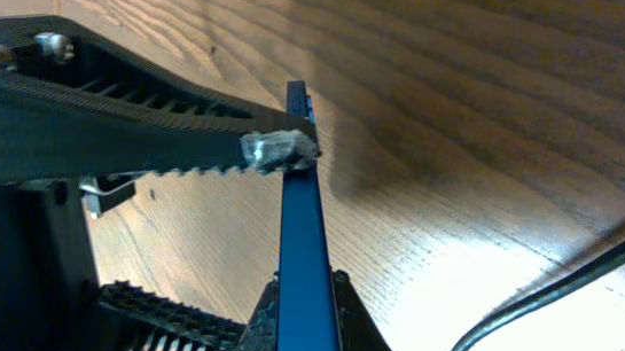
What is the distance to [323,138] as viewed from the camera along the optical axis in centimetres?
19.6

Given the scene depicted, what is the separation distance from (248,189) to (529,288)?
0.172 meters

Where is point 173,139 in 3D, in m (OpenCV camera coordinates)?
(-0.024, -0.006, 0.064)

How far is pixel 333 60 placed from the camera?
18.5 centimetres

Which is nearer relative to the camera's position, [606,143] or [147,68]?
[147,68]

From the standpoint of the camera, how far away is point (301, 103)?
0.146m

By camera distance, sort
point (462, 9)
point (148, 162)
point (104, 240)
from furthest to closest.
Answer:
point (104, 240) → point (462, 9) → point (148, 162)

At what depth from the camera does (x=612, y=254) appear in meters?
0.114

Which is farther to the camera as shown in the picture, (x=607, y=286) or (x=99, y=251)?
(x=99, y=251)

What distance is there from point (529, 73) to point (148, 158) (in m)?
0.122

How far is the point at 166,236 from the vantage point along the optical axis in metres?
0.365

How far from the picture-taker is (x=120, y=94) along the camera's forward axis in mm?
88

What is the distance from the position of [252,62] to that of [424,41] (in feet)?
0.386

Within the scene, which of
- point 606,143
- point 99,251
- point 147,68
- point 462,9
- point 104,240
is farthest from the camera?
point 99,251

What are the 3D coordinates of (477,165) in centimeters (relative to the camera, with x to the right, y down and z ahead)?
(6.2, -0.4, 14.1)

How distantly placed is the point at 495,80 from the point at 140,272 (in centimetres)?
43.3

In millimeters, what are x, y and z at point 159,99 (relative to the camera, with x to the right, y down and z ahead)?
(-37, -18, 87)

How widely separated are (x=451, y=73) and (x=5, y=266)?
0.505 feet

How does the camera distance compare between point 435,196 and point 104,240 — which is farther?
point 104,240

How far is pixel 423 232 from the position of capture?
0.161m

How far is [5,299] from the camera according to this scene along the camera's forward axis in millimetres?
89

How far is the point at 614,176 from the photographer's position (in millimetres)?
114

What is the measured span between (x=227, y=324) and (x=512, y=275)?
0.341 feet
